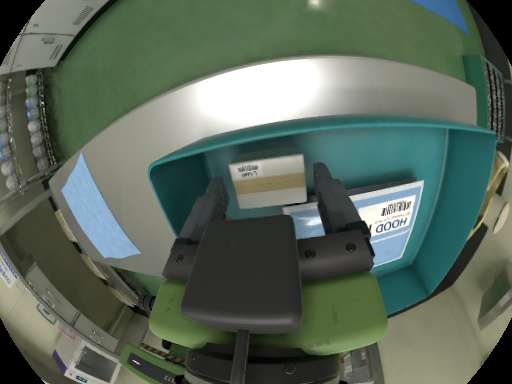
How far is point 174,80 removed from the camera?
1.753ft

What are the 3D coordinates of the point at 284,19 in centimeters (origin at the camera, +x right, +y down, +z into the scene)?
(10.4, -63.1, 39.5)

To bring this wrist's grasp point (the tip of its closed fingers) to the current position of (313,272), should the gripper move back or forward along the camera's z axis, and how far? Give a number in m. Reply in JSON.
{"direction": "back", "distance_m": 0.100}

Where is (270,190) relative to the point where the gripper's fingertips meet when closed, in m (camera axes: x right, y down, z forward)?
(0.002, 0.008, 0.008)

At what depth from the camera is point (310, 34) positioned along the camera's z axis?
1.360 feet

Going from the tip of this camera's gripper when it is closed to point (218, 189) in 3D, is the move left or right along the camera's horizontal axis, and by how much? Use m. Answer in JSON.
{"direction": "left", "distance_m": 0.044}

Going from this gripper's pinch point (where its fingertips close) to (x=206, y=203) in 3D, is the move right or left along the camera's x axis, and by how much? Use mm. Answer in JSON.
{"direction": "left", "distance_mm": 49}

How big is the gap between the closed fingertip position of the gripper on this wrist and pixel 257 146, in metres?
0.053

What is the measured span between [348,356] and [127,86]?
5.704 metres

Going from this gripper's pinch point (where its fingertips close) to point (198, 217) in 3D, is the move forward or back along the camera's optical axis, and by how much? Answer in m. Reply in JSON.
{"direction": "back", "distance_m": 0.045}

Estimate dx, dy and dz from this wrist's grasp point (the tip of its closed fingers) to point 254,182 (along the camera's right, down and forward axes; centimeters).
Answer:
(-1.3, 0.0, 0.6)

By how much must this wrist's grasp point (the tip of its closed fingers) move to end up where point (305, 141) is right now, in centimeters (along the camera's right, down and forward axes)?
(4.3, -4.7, 2.2)

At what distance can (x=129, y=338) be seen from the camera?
3.366 ft

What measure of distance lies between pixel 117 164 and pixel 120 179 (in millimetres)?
27

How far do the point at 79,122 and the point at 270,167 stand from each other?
4.341 ft

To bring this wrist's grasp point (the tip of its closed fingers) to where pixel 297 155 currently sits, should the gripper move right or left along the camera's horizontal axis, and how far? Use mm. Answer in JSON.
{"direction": "right", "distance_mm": 25}

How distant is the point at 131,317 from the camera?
4.244 ft

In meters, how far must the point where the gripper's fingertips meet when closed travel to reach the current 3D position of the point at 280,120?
0.073

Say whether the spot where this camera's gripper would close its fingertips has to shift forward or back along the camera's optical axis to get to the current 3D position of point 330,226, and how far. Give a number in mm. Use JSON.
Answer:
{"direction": "back", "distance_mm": 55}

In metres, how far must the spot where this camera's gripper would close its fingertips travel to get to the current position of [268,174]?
0.007
